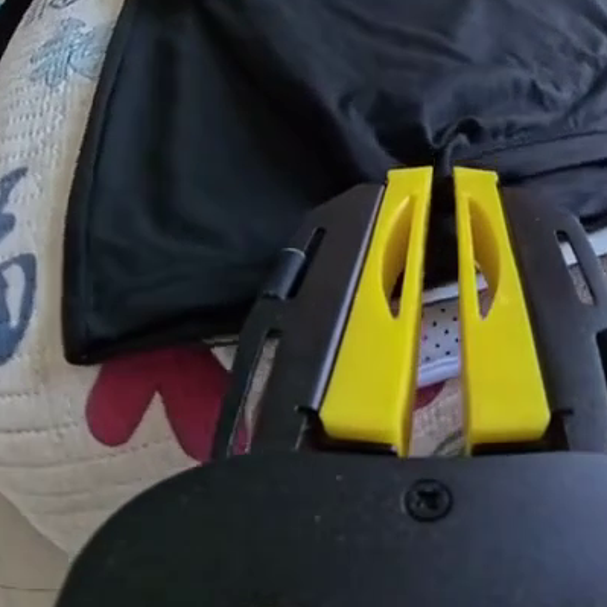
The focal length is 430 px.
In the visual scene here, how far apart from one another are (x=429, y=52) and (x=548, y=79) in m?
0.095

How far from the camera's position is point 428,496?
57 mm

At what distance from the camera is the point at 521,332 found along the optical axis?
7.2 centimetres

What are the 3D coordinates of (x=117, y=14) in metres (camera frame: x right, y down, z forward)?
(-0.158, -0.198, 0.268)

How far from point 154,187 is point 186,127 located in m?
0.041

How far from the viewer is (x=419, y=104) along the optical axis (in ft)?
0.689

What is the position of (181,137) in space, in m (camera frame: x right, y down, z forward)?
(-0.064, -0.077, 0.203)

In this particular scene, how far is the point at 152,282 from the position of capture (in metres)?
0.166

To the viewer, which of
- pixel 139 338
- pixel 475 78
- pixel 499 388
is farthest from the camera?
pixel 475 78

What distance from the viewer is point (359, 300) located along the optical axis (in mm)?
86

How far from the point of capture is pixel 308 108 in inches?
8.08

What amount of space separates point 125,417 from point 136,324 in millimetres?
45

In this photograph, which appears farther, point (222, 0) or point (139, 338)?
point (222, 0)

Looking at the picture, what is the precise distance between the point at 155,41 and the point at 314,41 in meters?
0.103

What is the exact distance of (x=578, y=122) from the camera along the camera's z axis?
0.226 m

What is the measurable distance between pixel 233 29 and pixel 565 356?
260mm

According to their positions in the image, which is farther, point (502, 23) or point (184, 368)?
point (502, 23)

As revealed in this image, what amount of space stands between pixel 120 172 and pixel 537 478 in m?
0.201

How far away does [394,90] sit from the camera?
21.9 cm

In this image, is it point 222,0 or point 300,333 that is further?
point 222,0

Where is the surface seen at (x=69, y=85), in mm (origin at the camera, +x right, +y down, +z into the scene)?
(-157, -119, 234)

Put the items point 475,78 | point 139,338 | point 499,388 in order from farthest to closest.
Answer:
point 475,78 → point 139,338 → point 499,388

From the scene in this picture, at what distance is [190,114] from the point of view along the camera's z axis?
0.688 ft
